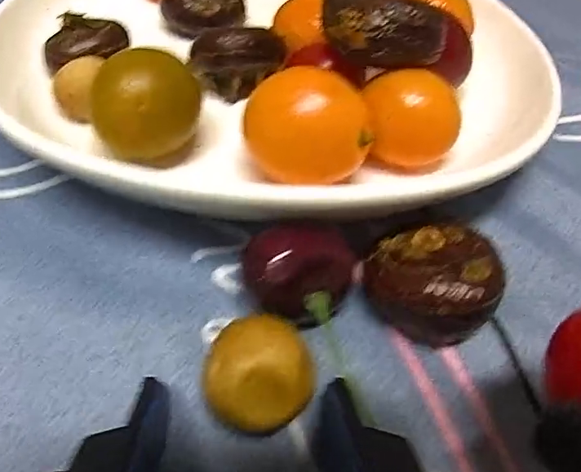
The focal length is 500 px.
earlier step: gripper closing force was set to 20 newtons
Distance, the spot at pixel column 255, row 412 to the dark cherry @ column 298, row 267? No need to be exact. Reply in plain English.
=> Around 4 cm, point to point.
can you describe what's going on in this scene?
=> a pale dish holding a mix of small fruits sits on a patterned cloth, with a few more pieces lying in front of it. the dark tips of a gripper show at the bottom edge, close to one of the loose pieces.
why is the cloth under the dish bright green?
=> it isn't green, the cloth is a greyish blue.
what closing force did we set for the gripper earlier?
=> it was set to 20 newtons.
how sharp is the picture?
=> a bit soft and blurry
